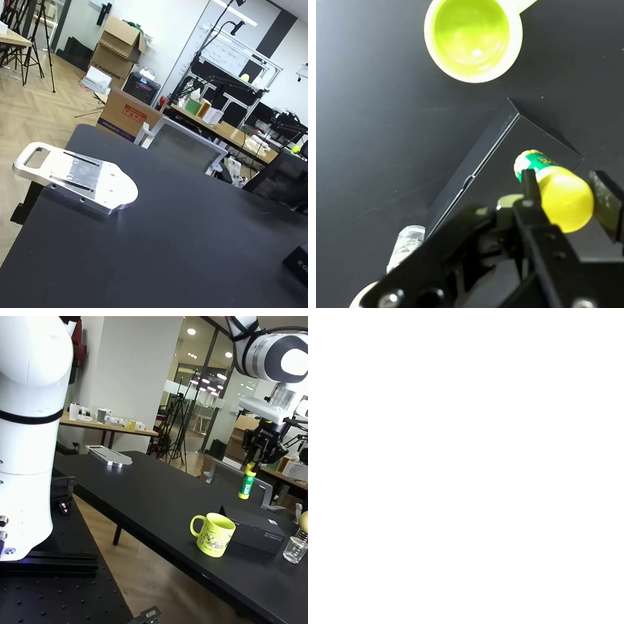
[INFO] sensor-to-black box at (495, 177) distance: 14 inches.
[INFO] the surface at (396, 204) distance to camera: 18 inches.
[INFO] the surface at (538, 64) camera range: 15 inches.
